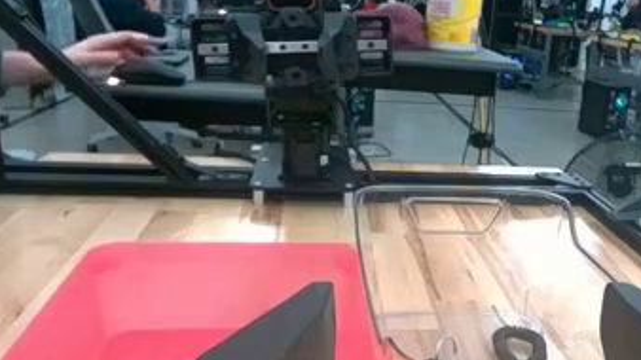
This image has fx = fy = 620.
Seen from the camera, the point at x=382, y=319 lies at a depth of 49 cm.
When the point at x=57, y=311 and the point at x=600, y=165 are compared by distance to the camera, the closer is the point at x=57, y=311.
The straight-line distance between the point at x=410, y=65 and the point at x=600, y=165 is 205 cm.
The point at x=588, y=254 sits 61 cm from the camera.
